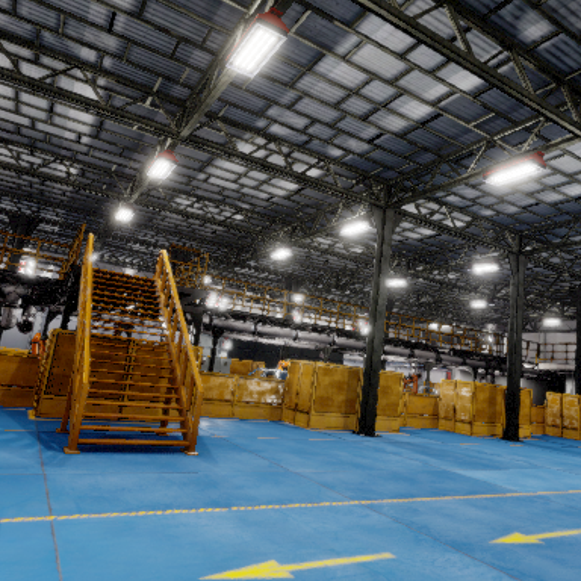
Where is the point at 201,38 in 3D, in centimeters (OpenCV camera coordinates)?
(-201, -591, 1149)

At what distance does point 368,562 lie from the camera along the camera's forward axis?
4.88 metres

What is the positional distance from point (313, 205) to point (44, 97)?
35.0 ft

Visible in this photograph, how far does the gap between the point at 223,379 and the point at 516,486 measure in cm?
1051

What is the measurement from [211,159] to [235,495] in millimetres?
13698

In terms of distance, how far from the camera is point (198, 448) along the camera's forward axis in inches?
416

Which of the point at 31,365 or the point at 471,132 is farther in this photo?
the point at 31,365

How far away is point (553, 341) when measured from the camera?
42.5 metres

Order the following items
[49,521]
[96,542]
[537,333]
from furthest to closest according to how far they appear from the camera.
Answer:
[537,333] > [49,521] > [96,542]

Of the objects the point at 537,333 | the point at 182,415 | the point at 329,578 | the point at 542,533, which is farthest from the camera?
the point at 537,333

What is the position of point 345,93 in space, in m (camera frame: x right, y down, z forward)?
(1.52, -5.26, 12.68)

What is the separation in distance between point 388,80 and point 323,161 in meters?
4.87

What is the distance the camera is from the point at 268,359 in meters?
37.4

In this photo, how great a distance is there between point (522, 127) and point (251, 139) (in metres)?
8.34

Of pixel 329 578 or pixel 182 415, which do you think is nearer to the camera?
pixel 329 578

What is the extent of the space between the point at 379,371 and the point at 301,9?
11154 mm

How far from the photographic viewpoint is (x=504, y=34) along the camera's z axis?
31.6 feet

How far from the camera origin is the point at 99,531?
17.0 ft

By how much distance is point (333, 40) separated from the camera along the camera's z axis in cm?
1075

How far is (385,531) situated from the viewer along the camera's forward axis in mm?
5907

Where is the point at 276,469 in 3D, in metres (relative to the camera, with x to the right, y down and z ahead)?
(-0.22, 3.30, 9.08)

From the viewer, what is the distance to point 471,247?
24436 mm
